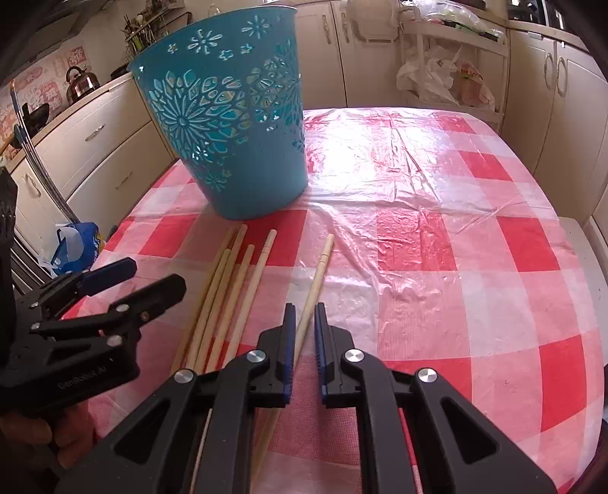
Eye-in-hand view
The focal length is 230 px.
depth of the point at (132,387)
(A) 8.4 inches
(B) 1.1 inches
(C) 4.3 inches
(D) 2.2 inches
(C)
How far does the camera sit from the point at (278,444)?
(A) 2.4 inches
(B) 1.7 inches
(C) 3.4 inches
(C)
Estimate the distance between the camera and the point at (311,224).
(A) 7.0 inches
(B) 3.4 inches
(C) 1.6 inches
(A)
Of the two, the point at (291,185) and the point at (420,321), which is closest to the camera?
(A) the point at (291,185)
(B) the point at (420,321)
(B)
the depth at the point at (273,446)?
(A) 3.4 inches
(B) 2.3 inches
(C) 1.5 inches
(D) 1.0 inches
(A)
